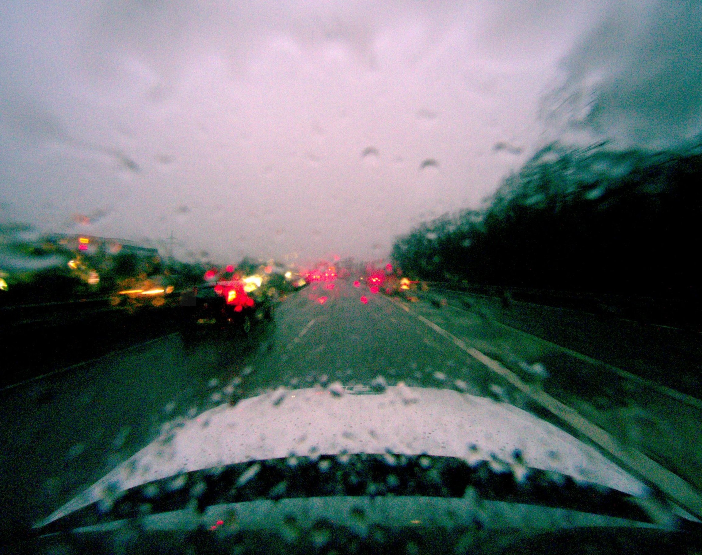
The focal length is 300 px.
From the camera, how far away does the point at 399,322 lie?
20895 millimetres

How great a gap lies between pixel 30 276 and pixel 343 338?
60446mm

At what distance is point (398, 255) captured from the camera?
21.1 metres

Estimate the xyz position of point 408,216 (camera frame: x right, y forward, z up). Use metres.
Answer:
(4.09, 20.75, 4.22)

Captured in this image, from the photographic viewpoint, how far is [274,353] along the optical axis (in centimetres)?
608

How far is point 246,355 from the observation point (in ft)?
19.3

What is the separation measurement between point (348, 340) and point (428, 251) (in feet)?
49.9

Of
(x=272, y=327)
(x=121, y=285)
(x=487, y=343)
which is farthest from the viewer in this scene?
(x=121, y=285)

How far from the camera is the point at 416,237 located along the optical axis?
20.8m

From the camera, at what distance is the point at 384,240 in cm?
2122

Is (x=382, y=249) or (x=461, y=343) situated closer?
(x=461, y=343)

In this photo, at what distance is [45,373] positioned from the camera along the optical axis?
5.16 m

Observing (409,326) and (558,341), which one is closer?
(558,341)

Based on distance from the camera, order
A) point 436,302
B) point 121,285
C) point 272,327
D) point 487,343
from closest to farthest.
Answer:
1. point 487,343
2. point 272,327
3. point 436,302
4. point 121,285

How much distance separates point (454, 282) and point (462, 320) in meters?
21.1

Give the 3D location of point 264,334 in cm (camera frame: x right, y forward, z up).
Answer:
(-236, 821, -154)

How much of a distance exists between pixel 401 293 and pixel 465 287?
35.2 ft

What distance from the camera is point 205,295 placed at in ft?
21.6

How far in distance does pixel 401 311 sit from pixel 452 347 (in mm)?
15071

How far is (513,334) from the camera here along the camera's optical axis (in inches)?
271

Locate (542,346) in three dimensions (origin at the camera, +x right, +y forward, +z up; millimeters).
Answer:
(4007, 6136, -1407)

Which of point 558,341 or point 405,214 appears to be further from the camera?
point 405,214

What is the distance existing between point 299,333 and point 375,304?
1379 cm
